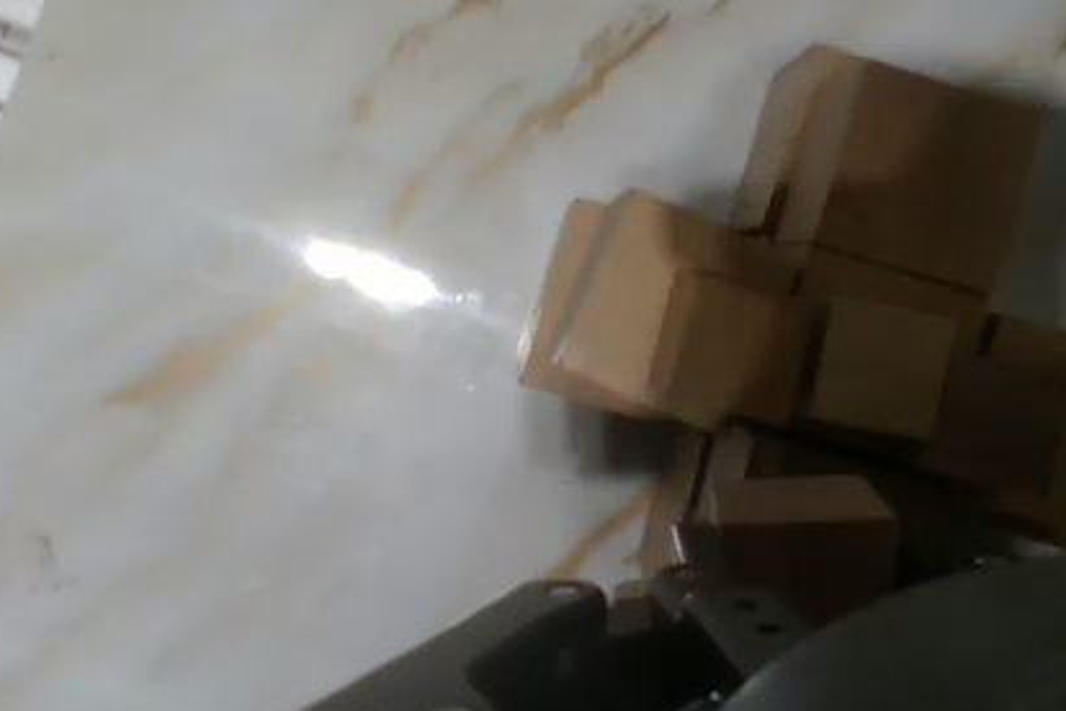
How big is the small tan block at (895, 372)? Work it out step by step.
Real span ≈ 3.0 cm
Endpoints: (819, 356), (944, 383)
Apparent span = √((944 - 819)² + (383 - 356)²) = 128 px
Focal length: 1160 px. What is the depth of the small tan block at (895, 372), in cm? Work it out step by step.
Depth = focal length × real span / apparent span = 1160 × 3.0 / 128 = 27.2 cm
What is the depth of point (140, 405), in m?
0.392
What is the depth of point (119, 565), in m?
0.392
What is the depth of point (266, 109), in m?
0.394
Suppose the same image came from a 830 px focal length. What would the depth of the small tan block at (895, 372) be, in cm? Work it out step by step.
Depth = focal length × real span / apparent span = 830 × 3.0 / 128 = 19.5 cm
